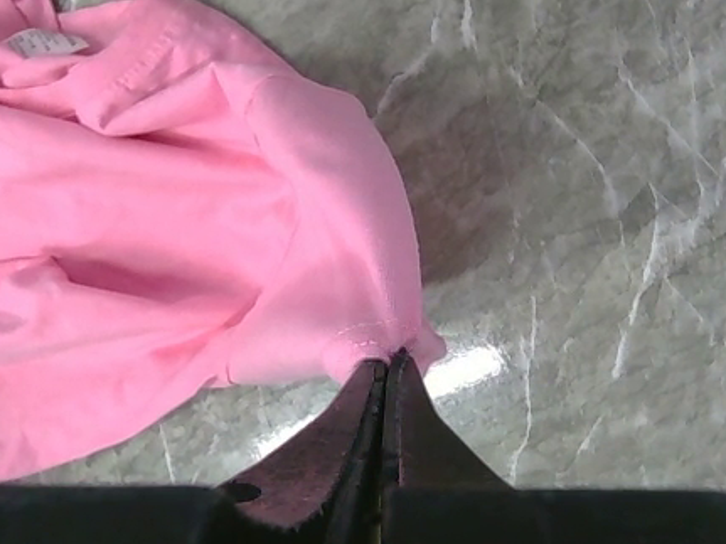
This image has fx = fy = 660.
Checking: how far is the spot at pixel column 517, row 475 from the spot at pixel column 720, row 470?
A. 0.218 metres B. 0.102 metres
B.
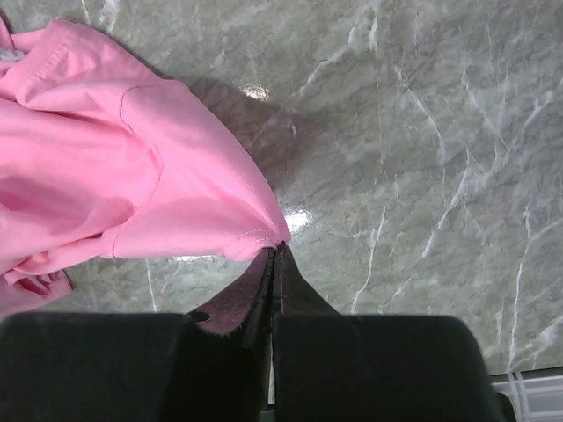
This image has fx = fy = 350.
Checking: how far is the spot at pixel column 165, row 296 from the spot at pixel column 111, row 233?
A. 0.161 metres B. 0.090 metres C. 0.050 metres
B.
